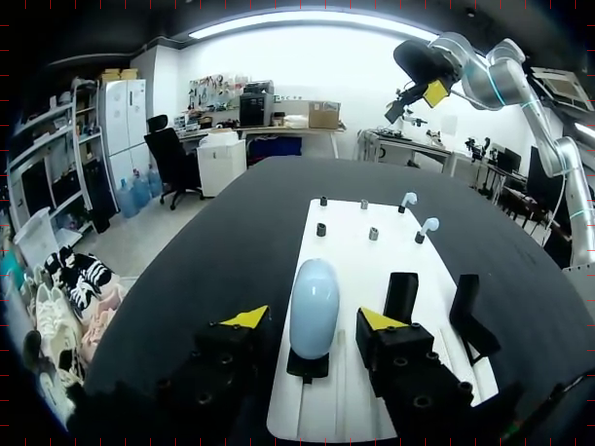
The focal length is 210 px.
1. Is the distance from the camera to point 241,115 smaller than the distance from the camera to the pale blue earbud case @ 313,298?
no
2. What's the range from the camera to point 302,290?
The camera is 0.09 m from point 302,290.
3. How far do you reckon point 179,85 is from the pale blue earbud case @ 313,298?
Somewhere around 4.19 m.
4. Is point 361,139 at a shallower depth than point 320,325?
no
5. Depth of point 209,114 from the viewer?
Its depth is about 2.83 m.
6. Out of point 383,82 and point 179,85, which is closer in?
Going with point 383,82.
